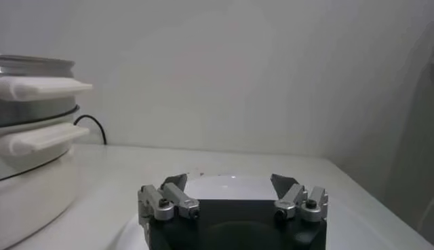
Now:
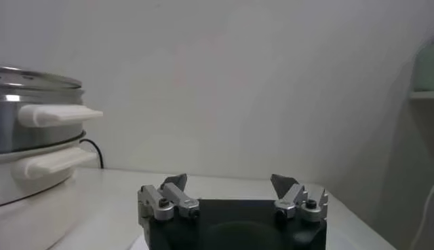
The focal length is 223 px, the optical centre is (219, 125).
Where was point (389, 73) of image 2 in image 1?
[409, 37]
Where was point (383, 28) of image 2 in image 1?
out of view
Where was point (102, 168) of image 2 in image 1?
[104, 143]
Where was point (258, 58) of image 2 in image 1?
[262, 25]
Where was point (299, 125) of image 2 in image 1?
[306, 97]
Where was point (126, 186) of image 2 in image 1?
[128, 162]
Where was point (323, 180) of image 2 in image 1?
[330, 154]
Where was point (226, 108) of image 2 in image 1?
[228, 80]
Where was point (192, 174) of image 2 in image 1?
[195, 149]
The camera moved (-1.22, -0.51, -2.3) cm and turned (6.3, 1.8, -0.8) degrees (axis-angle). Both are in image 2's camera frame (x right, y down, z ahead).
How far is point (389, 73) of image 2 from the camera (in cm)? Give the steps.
Match in image 1: (409, 37)
Lens distortion: small
Without the rotation = (409, 37) rotated by (-6.3, -1.8, 0.8) degrees = (392, 68)
Parallax in y = 68 - 73 = -5 px, too small to triangulate
Depth ≈ 59.0 cm
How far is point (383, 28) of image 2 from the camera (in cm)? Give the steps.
Match in image 1: out of view, so can't triangulate
Depth ≈ 57.8 cm
